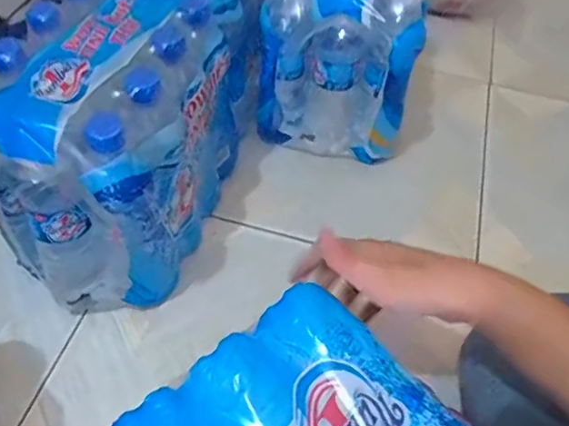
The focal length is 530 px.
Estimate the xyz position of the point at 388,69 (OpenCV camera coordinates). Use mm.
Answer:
(118, -162, 620)

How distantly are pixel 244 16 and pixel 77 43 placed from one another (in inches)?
8.42

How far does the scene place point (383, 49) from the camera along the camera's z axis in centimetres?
60.2

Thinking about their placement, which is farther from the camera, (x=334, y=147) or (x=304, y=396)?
(x=334, y=147)

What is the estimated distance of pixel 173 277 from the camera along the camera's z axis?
0.550 m

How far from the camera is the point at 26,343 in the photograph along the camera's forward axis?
504 mm

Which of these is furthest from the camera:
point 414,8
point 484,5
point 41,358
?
point 484,5

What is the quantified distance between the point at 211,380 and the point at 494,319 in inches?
7.42

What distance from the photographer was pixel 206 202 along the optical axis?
593 mm

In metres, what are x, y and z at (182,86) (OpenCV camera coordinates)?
(-0.095, -0.116, 0.498)

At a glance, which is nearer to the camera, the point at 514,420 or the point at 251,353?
the point at 251,353

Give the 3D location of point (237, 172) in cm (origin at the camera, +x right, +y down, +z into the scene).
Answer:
(-5.9, -5.0, 66.1)

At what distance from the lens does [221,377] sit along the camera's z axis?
33.2 cm

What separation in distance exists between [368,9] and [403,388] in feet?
1.318

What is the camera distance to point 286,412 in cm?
32.2

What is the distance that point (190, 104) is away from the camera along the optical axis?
1.663ft

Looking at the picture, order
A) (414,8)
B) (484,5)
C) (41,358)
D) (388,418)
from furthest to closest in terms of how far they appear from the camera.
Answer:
(484,5) → (414,8) → (41,358) → (388,418)

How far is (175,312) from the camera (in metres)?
0.548

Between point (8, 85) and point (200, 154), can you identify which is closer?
point (8, 85)

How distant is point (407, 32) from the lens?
590 mm

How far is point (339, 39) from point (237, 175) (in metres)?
0.195

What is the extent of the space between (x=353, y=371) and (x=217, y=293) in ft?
0.845

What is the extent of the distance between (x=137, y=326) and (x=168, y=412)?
0.232 metres
